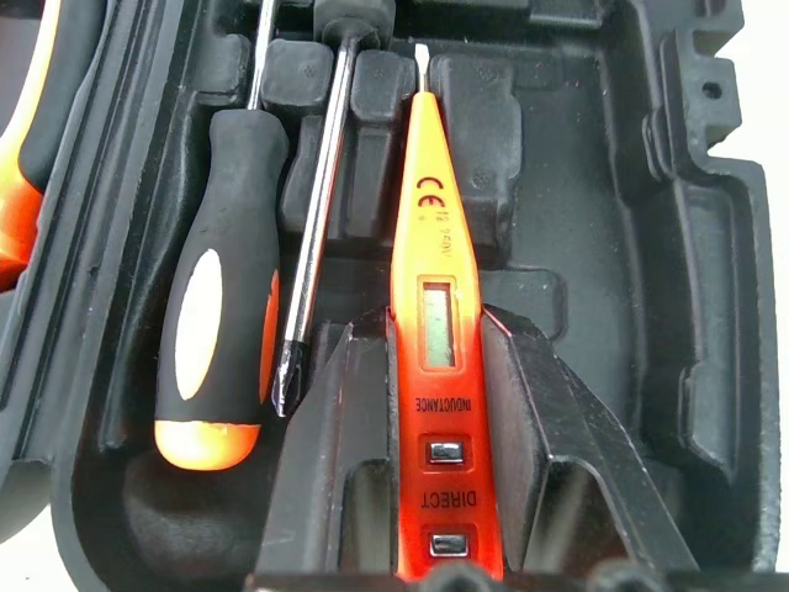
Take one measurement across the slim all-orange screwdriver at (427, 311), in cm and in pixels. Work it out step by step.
Physical span: about 1.6 cm
Edges: (392, 313), (481, 310)
Span in the image = sqrt((481 - 392)^2 + (313 - 310)^2) = 89 px
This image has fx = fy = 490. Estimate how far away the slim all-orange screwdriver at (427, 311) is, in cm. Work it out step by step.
Distance from the camera = focal length * physical span / span in the image = 490 * 1.6 / 89 = 8.8 cm
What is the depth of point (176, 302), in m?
0.104
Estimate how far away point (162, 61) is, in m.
0.118
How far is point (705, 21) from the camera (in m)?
0.123
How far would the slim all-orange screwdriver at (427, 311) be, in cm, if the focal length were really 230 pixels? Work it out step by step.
Distance from the camera = focal length * physical span / span in the image = 230 * 1.6 / 89 = 4.1 cm
